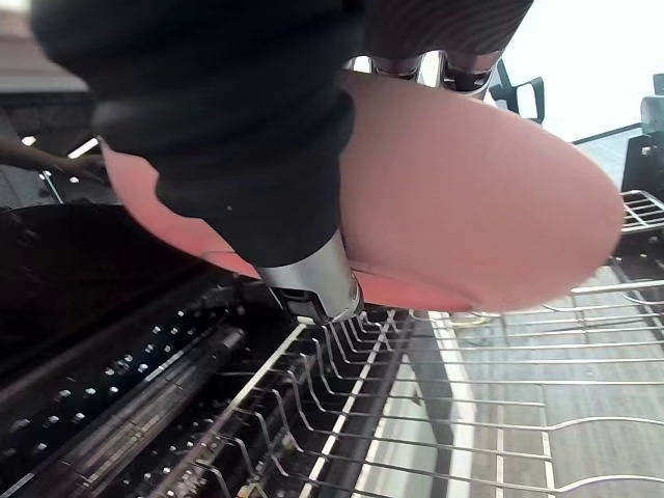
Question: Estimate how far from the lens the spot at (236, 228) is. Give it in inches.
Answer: Roughly 2.4 inches.

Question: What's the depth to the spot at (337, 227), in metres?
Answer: Roughly 0.070 metres.

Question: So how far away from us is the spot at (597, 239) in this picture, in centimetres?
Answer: Roughly 8.3 centimetres.

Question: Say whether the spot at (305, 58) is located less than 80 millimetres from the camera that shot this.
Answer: Yes.

